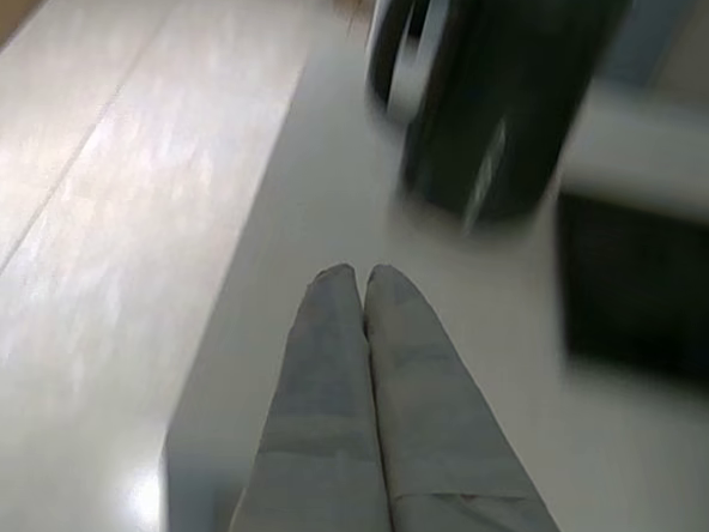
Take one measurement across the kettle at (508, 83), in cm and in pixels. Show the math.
True size: about 12.3 cm
Opposite edges: (434, 51), (575, 113)
Apparent size = sqrt((575 - 434)^2 + (113 - 51)^2) = 154 px
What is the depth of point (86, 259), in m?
1.862
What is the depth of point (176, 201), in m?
2.031
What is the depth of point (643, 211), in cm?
74.5
